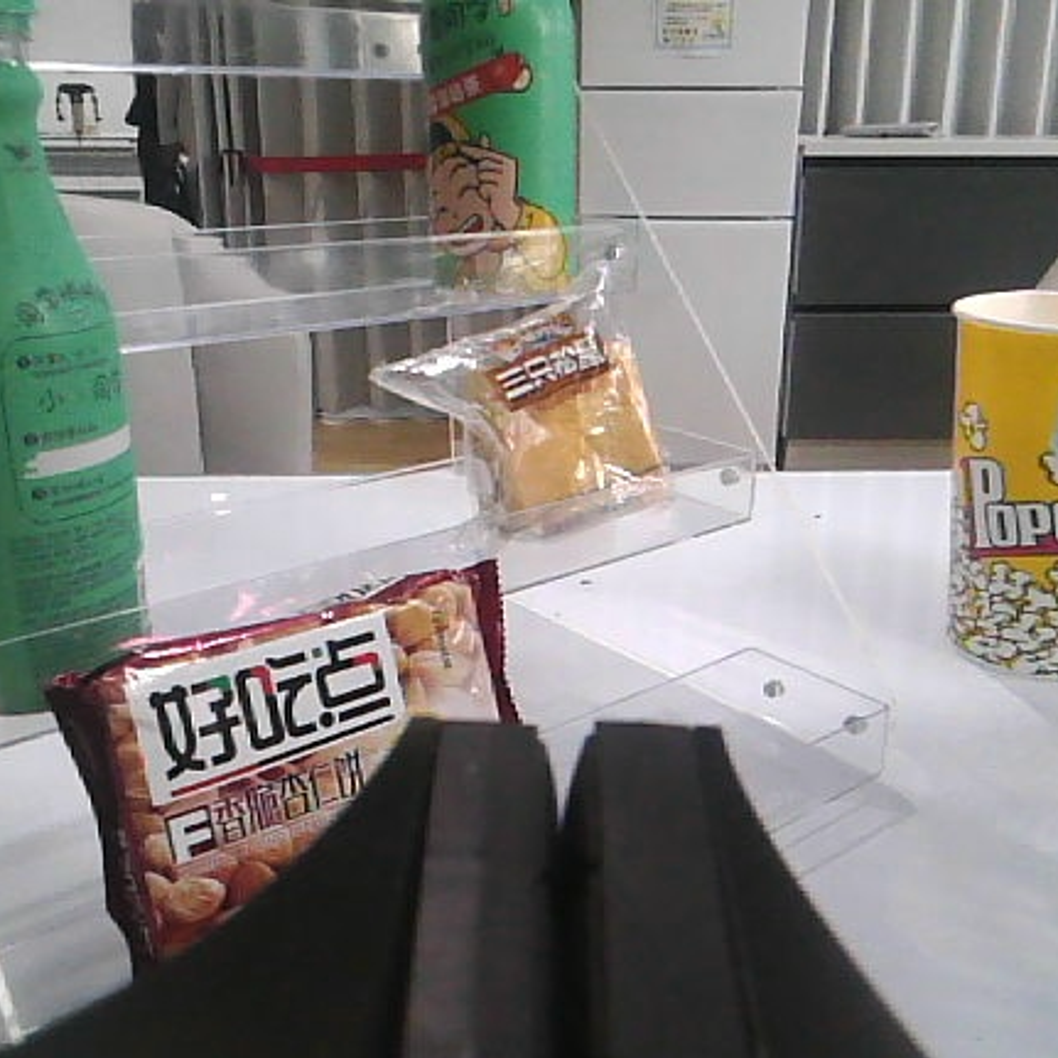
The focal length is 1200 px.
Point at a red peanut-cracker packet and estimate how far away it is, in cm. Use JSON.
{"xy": [224, 747], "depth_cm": 33.4}
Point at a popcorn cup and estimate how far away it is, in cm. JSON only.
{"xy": [1032, 516], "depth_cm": 57.3}
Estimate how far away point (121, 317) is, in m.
0.397
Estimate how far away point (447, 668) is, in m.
0.382
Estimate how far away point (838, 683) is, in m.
0.593
